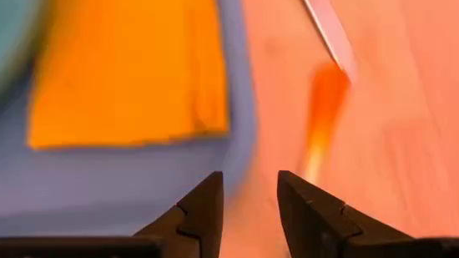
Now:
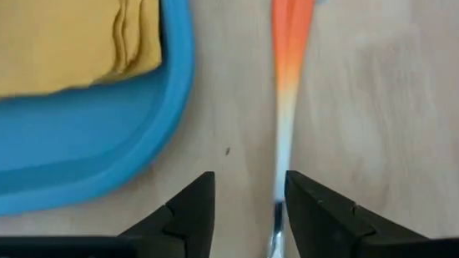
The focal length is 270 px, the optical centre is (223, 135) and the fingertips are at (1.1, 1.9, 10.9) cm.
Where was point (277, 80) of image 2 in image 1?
[310, 145]
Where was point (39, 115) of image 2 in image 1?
[110, 161]
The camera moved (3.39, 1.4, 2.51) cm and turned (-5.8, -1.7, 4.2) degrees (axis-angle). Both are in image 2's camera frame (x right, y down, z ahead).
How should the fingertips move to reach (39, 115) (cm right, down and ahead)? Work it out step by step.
In image 1: (110, 161)
Lens distortion: small
Corrected for the turn = (110, 161) rotated by (5.8, 1.7, -4.2) degrees = (121, 141)
Shift in x = 121 - 39 = 82 px
Pixels from centre = 121 - 223 = -102 px
Depth = (focal length × move right - pixels from centre × move ahead) / shift = (270 × 3.39 - (-102) × 2.51) / 82 = (915.3 - (-256.02)) / 82 = 1171.32 / 82 = 14.3 cm
Right of the camera = (x - centre x) × depth / focal length = (39 - 223) × 14.3 / 270 = -9.7 cm
Down from the camera = (y - centre y) × depth / focal length = (115 - 135) × 14.3 / 270 = -1.1 cm
From the fingertips = (right, down, depth) - fingertips = (-9.7, -1.1, 14.3) - (1.1, 1.9, 10.9) = (-10.8, -3.0, 3.4) cm
Between the fingers? no
